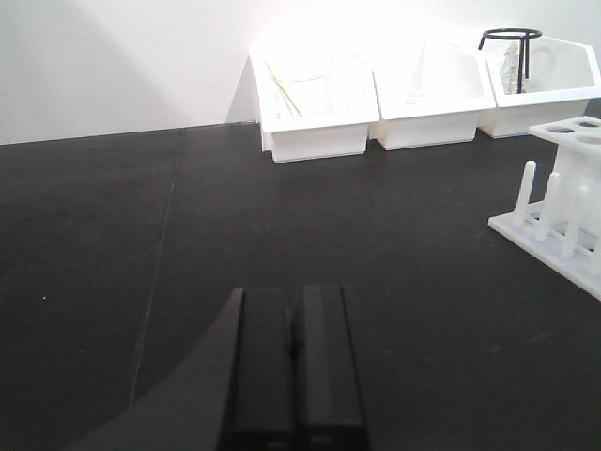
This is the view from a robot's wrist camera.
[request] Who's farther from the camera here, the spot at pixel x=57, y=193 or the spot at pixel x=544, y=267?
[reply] the spot at pixel x=57, y=193
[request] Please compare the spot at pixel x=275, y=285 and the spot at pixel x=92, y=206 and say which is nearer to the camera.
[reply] the spot at pixel x=275, y=285
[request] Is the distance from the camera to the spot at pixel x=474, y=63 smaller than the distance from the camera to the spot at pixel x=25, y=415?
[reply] no
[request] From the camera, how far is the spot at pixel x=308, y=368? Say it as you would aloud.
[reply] eight centimetres
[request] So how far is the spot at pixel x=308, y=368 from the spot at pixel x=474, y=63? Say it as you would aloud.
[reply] sixty-five centimetres
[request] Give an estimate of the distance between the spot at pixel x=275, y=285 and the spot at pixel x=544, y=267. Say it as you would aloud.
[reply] twenty-three centimetres
